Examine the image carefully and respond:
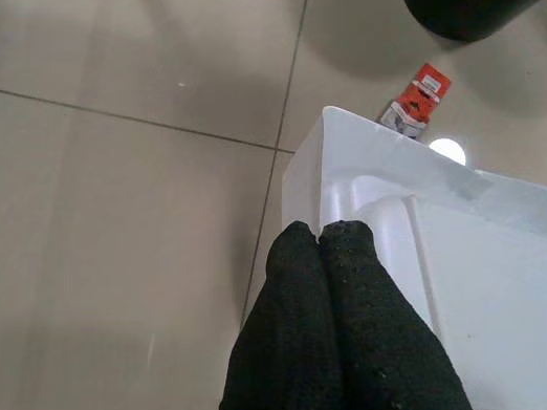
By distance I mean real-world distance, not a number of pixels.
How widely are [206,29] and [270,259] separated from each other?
0.62 m

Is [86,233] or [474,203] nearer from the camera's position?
[474,203]

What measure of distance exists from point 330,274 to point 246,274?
534 millimetres

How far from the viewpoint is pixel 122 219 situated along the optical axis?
0.60 metres

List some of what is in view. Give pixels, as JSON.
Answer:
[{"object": "foam tray", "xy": [491, 278]}]

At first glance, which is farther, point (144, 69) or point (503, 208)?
point (144, 69)

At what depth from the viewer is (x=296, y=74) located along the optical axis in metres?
0.63

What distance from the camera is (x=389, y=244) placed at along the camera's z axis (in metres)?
0.14

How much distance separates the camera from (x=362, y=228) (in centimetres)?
8.8

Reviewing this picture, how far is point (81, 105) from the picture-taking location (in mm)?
610

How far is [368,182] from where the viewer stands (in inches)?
5.68

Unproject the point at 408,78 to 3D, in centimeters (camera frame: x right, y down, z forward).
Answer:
(20.2, -19.0, 63.9)

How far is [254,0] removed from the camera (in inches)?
25.09

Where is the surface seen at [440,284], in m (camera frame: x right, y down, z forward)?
(0.054, 0.026, 0.136)

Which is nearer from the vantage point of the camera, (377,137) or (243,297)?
(377,137)

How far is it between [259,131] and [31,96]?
0.32 meters

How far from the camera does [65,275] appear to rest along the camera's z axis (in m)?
0.59

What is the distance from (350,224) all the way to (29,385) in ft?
2.09
